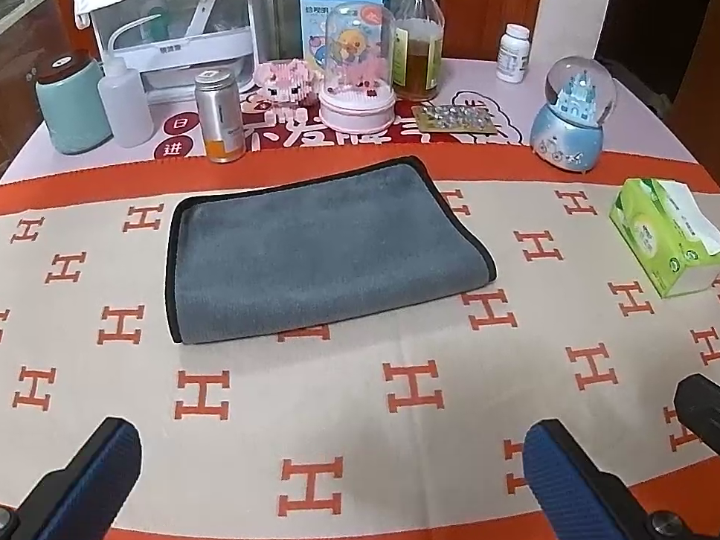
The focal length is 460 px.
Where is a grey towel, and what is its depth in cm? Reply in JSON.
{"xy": [364, 241], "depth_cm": 45.2}
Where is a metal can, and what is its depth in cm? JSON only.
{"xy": [216, 89], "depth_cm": 48.5}
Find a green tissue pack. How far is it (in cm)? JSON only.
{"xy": [678, 248], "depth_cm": 38.2}
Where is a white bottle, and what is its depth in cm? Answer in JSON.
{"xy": [513, 46], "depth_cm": 64.7}
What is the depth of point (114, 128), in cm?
57.2
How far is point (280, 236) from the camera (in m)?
0.460
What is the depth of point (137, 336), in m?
0.402
